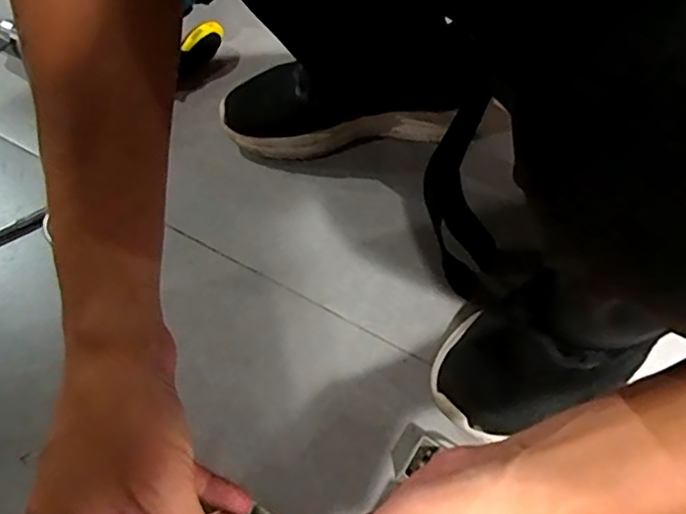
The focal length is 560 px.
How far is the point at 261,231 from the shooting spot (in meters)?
0.50

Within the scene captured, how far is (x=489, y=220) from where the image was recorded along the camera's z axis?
54.0 cm

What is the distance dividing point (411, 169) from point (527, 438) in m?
0.35

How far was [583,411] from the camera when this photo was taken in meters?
0.25

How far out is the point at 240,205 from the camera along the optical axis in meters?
0.52

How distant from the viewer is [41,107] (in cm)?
20.2

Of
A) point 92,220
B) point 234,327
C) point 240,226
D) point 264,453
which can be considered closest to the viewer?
point 92,220

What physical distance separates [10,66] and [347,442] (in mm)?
544

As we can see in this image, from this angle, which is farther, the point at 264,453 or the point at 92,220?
the point at 264,453

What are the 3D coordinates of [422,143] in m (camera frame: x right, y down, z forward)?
(0.078, -0.115, 0.573)

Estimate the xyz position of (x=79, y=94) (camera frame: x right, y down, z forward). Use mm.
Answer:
(-102, -63, 204)

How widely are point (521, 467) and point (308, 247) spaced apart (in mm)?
296

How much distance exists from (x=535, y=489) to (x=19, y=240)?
45.3 centimetres

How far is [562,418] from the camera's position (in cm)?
24.8

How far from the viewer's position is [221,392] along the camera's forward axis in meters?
0.42

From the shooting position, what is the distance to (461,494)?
0.22 metres

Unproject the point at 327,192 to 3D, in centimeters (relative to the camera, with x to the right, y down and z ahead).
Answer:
(-1.6, -6.1, 52.6)

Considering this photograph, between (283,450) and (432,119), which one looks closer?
(283,450)

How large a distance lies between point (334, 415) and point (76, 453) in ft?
0.80

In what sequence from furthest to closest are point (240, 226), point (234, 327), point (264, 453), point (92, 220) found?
1. point (240, 226)
2. point (234, 327)
3. point (264, 453)
4. point (92, 220)

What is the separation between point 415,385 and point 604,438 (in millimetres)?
213

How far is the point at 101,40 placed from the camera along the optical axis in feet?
0.68

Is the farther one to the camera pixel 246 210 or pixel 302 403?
pixel 246 210
